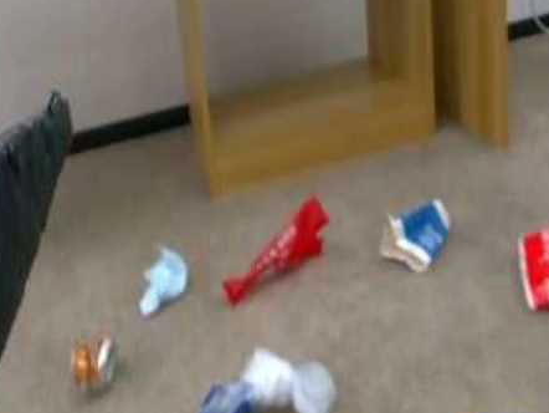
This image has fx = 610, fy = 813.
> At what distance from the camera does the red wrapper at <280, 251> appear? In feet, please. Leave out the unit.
3.5
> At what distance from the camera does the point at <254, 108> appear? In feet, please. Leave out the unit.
5.2
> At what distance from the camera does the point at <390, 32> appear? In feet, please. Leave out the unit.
5.3
